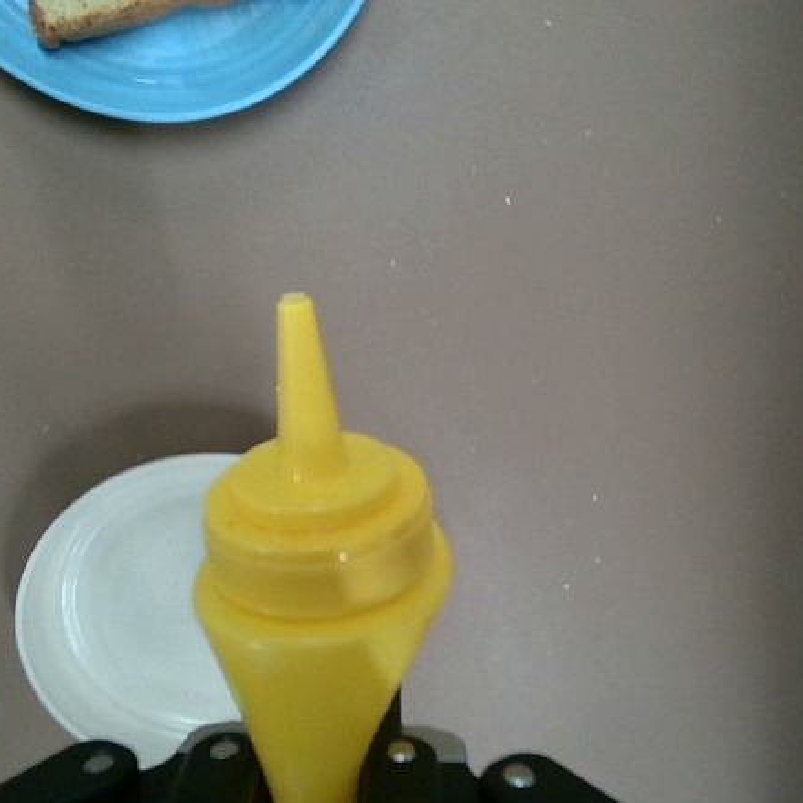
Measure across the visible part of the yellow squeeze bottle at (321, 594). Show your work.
Real size ≈ 3.7 cm
Edges: (206, 557), (425, 628)
Size in pixels = √((425 - 206)² + (628 - 557)²) = 230 px
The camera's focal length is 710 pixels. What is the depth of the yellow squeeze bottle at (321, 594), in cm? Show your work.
Distance from the camera = focal length · real size / size in pixels = 710 · 3.7 / 230 = 11.4 cm
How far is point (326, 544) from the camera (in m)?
0.108
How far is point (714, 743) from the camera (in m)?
0.503
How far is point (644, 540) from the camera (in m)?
0.428
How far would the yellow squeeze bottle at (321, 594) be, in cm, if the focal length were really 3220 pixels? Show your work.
Distance from the camera = focal length · real size / size in pixels = 3220 · 3.7 / 230 = 51.8 cm
